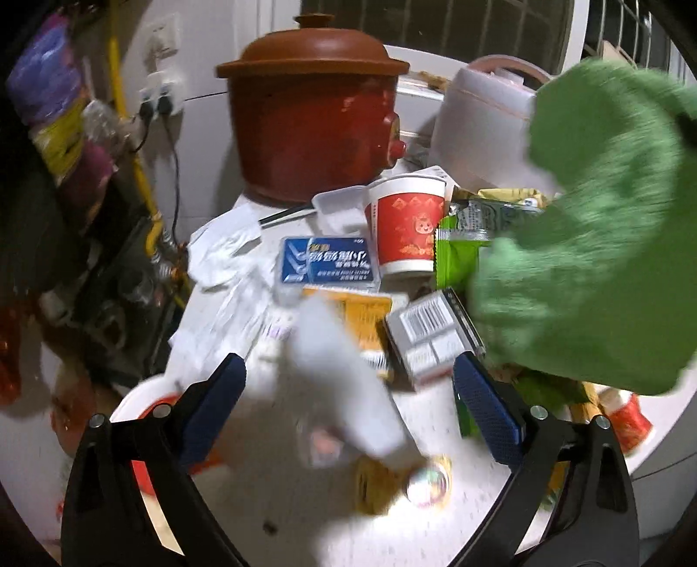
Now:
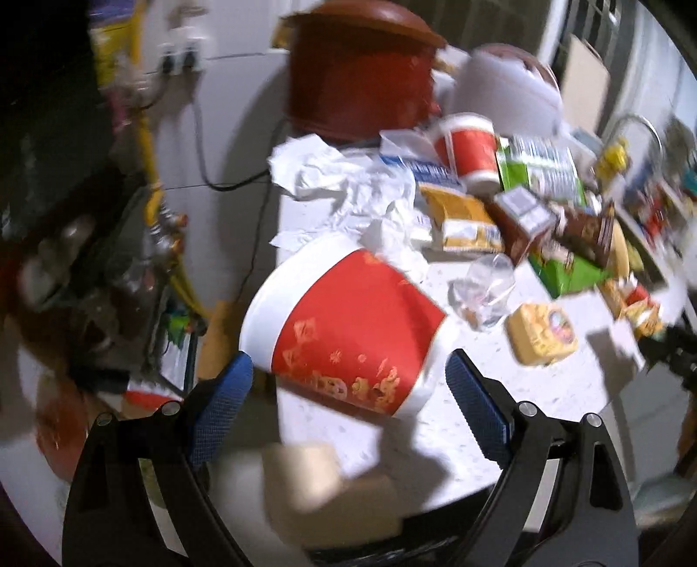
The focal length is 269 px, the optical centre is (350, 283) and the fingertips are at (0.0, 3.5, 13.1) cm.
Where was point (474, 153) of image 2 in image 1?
[397, 234]
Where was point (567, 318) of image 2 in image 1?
[446, 476]
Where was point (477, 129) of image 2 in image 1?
[412, 194]
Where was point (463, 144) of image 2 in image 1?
[387, 219]
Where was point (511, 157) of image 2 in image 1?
[458, 232]
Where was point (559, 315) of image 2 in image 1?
[432, 474]
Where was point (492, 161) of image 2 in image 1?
[423, 243]
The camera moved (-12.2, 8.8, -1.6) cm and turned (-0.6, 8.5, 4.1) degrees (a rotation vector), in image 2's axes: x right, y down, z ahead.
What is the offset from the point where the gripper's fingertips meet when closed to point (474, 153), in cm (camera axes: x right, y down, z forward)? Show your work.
Match in image 1: (397, 234)
Lens distortion: too large to triangulate
Depth by eye ≈ 23.2 cm
Right of the camera ≈ 12.8 cm
Down from the camera ≈ -13.4 cm
Offset = (right, down, depth) - fingertips = (12.8, -13.4, 23.2) - (0.0, 3.5, 13.1) = (12.8, -16.9, 10.1) cm
Between the fingers? no
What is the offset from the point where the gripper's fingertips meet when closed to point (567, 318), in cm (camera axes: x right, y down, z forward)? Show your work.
Match in image 1: (446, 476)
Lens distortion: too large to triangulate
Depth by eye ≈ 16.6 cm
Right of the camera ≈ 17.9 cm
Down from the camera ≈ 2.9 cm
Offset = (right, down, depth) - fingertips = (17.9, 2.9, 16.6) - (0.0, 3.5, 13.1) = (17.9, -0.6, 3.5) cm
Between the fingers? no
